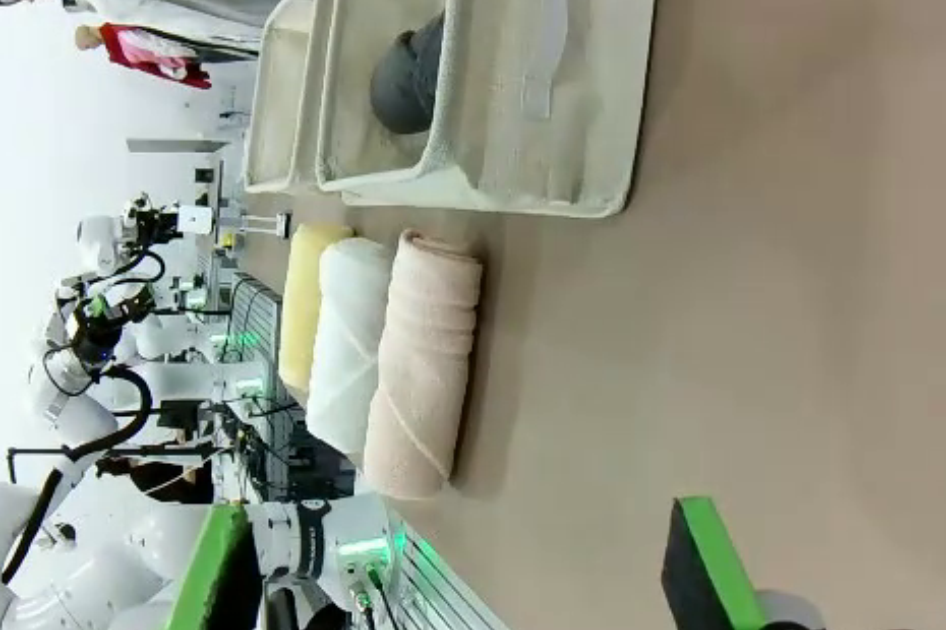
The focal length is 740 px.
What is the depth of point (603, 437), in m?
0.439
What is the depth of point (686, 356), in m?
0.378
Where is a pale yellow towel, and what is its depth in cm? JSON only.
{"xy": [293, 340], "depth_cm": 90.5}
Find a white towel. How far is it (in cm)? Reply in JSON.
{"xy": [352, 267], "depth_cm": 70.3}
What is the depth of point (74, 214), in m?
4.376
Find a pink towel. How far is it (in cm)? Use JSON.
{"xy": [416, 411], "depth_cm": 57.2}
